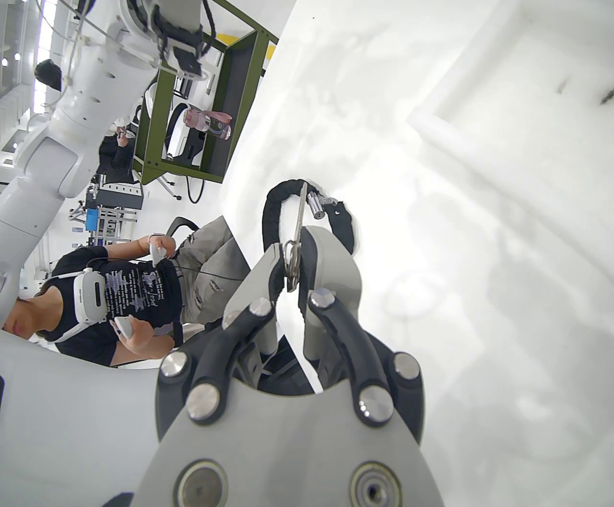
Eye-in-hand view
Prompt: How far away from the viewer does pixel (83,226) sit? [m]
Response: 4.070 metres.

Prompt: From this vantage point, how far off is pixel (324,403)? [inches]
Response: 2.3 inches.

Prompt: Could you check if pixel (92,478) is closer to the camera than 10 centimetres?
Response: No.

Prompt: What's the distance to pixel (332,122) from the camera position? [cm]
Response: 38.9 centimetres.

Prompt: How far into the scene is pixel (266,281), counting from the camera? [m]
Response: 0.099 metres.

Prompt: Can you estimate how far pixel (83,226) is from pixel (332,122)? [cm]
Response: 540.7 centimetres.

